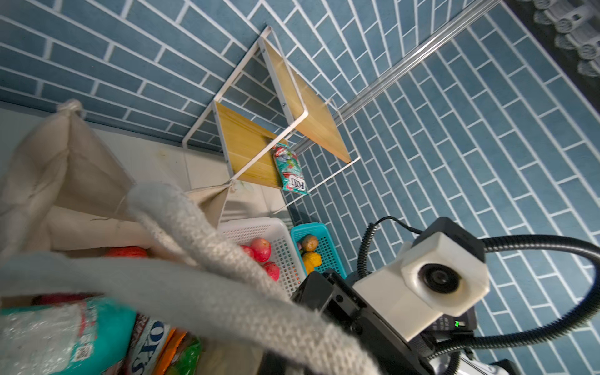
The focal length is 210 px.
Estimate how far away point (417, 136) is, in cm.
68.8
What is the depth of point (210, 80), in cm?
47.7
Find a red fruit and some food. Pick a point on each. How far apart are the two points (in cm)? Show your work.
Red fruit: pixel (261, 245), depth ≈ 57.6 cm
Food: pixel (309, 241), depth ≈ 79.4 cm
Difference across the image ≈ 15.2 cm
Depth difference = 79.4 - 57.6 = 21.8 cm
Total distance = √(difference across the image² + depth difference²) = √(15.2² + 21.8²) = 26.6 cm
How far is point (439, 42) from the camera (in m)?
0.645
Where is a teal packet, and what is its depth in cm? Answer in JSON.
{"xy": [286, 159], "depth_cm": 59.7}
